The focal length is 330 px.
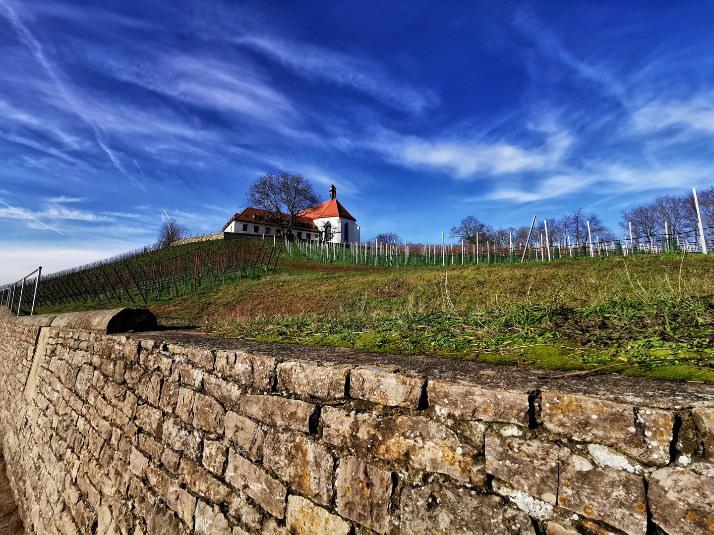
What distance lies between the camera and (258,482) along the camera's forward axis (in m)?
2.29

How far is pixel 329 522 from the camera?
6.14 feet

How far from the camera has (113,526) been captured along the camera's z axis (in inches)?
135

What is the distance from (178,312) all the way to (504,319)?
14.9 meters

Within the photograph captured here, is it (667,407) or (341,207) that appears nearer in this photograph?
(667,407)

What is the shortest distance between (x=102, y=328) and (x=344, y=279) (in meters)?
11.1

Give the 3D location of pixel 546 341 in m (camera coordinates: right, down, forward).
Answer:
(1.27, 0.50, 2.18)

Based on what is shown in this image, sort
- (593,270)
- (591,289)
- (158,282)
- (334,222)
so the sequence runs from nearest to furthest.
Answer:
(591,289) → (593,270) → (158,282) → (334,222)

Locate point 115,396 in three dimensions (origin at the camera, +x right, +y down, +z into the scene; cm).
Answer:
(-297, 159, 402)

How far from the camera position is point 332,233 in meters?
54.7

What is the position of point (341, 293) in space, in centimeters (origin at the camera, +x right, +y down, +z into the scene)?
(-56, 94, 1177)

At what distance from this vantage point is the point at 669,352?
5.65ft

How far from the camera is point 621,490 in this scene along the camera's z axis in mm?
1174

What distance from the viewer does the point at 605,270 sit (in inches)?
376

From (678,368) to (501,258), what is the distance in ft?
66.9

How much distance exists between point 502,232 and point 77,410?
150ft

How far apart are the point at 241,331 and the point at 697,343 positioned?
4.39m

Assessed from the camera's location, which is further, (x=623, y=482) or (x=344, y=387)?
(x=344, y=387)

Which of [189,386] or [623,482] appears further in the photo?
[189,386]

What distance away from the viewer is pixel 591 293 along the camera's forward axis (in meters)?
5.32

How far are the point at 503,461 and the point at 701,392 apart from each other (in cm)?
79

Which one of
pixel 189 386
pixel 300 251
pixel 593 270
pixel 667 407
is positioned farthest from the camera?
pixel 300 251

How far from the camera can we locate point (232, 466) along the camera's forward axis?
2.48 m
